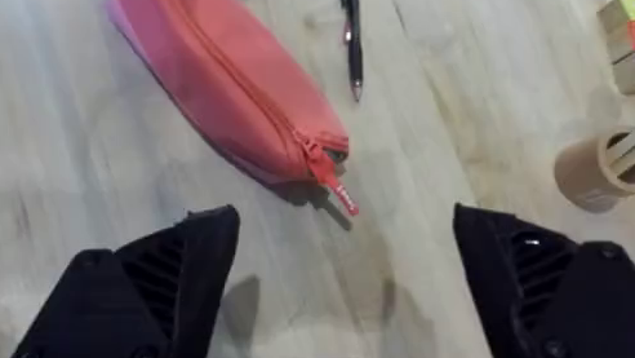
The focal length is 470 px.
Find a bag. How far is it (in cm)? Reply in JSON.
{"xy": [244, 93], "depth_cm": 31.2}
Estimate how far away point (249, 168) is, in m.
0.366
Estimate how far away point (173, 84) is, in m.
0.346
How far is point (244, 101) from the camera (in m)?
0.310
